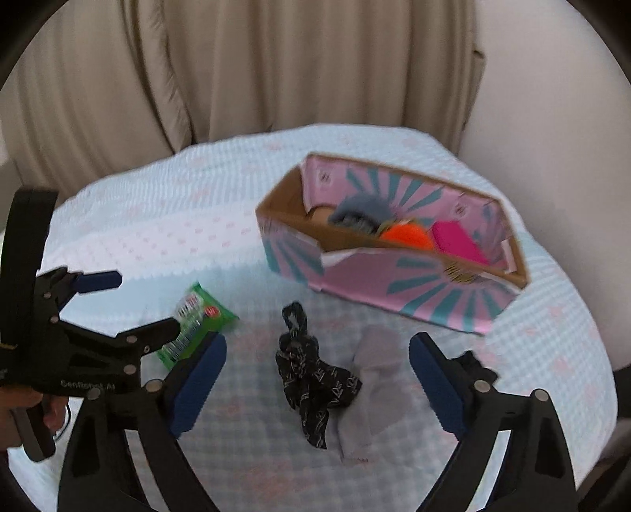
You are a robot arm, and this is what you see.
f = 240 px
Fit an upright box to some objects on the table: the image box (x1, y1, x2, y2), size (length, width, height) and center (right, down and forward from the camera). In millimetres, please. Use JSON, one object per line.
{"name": "black patterned cloth", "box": [276, 302, 362, 449], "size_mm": [144, 62, 39], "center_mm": [-8, 107, 211]}

